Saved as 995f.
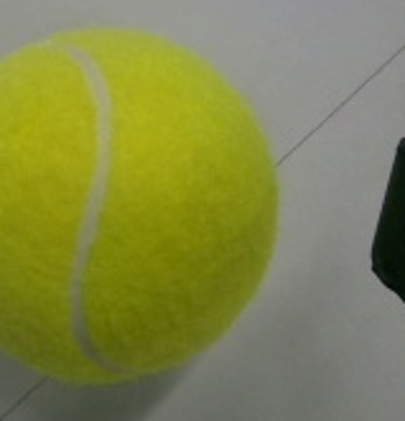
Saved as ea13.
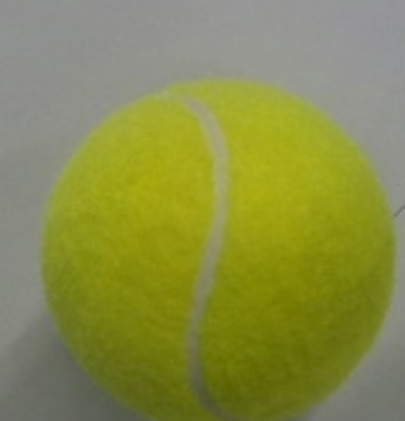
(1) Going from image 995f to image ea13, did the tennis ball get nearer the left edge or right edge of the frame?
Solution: right edge
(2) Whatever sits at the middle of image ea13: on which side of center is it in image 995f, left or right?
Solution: left
